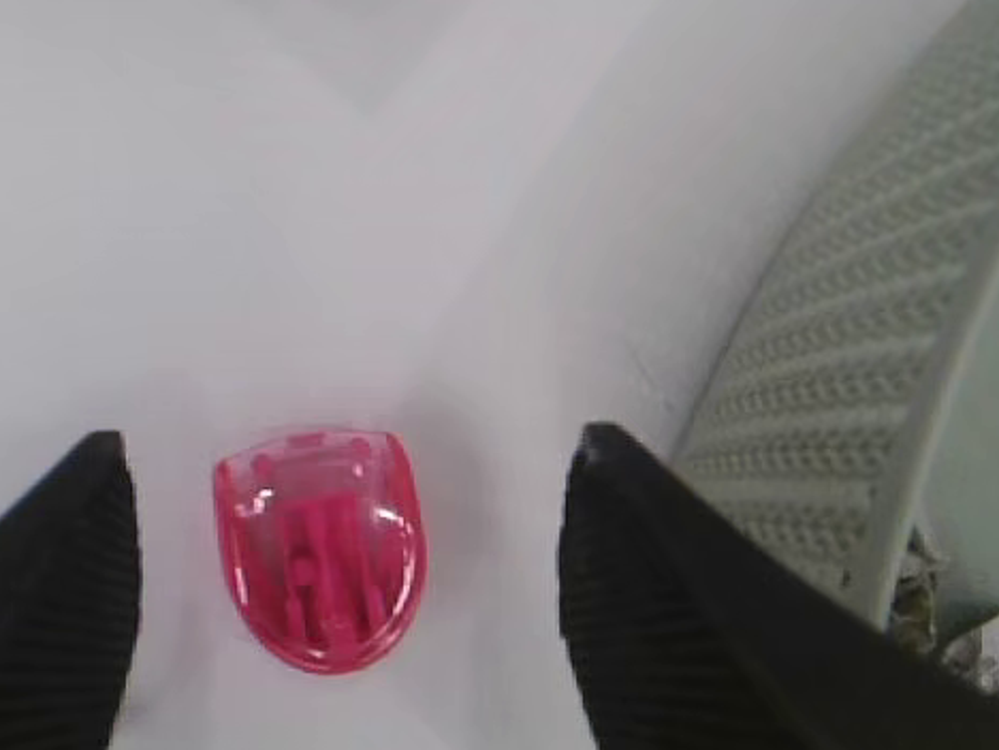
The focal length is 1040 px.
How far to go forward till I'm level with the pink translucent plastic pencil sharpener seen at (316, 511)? around 0.054 m
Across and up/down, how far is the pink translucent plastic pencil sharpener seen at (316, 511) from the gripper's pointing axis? left by 0.005 m / down by 0.052 m
